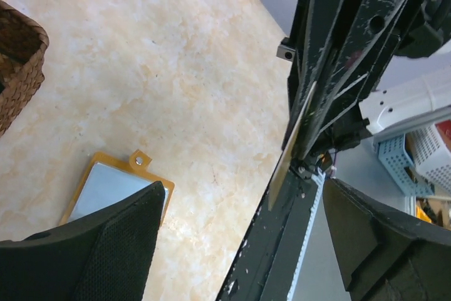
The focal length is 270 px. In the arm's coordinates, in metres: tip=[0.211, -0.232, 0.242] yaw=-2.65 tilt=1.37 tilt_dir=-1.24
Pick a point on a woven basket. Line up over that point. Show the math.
Woven basket: at (13, 41)
Where the gripper would land: (126, 234)
Gap right in the picture ≈ -0.152 m
Gap up in the picture ≈ 0.165 m
Picture right, in the arm's axes = (cos(yaw), sin(yaw)) = (cos(-2.65), sin(-2.65)) = (-0.882, -0.472)
Picture up, in the arm's axes = (-sin(yaw), cos(yaw)) = (0.472, -0.882)
Move = gap right × picture right + gap up × picture up = -0.152 × (-0.882, -0.472) + 0.165 × (0.472, -0.882) = (0.212, -0.074) m
Goal = tip + move = (0.211, -0.232) + (0.212, -0.074) = (0.423, -0.306) m
Distance to move = √(0.212² + (-0.074)²) = 0.225 m
Lined up to begin with (within 0.02 m)? 0.225 ≥ 0.02, so no
